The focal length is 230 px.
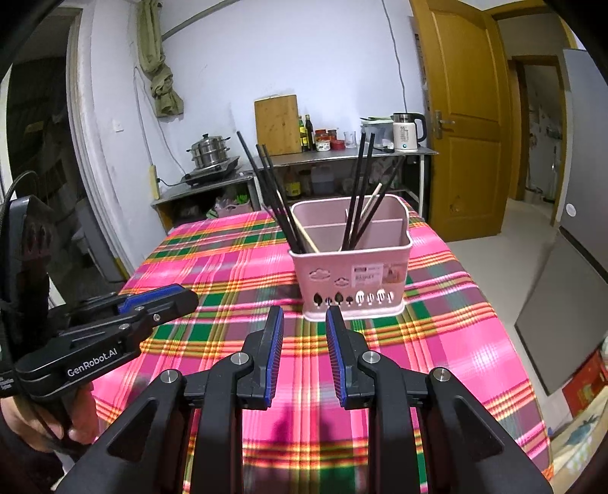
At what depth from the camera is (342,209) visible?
331 millimetres

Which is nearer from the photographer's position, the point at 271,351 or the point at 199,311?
the point at 271,351

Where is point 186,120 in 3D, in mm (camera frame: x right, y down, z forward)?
(-920, -1066, 1449)

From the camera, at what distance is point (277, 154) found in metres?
1.564

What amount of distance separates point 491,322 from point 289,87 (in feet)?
5.732

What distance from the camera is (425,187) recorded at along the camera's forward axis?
4.625 ft

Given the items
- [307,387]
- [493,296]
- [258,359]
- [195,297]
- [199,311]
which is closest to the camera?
[258,359]

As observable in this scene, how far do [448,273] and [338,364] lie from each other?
0.352 metres

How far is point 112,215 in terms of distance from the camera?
40.18 inches

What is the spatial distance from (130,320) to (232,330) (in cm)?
23.5

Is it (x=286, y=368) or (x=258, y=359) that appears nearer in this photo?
(x=258, y=359)

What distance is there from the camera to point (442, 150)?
120.6 cm

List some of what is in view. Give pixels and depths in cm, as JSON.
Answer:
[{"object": "pink utensil basket", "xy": [353, 273], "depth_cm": 27.5}]

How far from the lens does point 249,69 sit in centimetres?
127.1

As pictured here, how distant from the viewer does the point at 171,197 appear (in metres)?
1.303

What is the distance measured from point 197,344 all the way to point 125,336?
0.248m

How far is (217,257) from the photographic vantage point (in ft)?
1.689

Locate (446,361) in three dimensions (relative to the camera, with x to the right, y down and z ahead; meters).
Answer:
(0.175, 0.129, 0.223)
